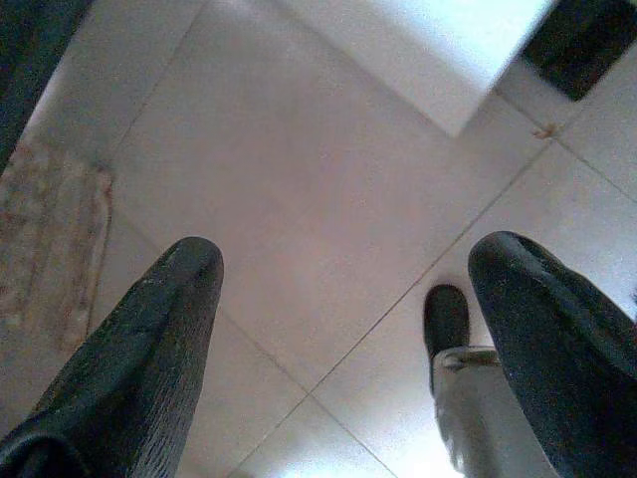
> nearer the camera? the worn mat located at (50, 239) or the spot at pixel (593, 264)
spot at pixel (593, 264)
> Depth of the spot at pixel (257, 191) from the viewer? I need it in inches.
26.8
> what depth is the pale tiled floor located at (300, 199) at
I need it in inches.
26.1
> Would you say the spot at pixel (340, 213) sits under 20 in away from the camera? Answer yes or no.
No
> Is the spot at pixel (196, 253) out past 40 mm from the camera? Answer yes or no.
Yes
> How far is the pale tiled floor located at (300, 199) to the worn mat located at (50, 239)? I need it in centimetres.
49.6
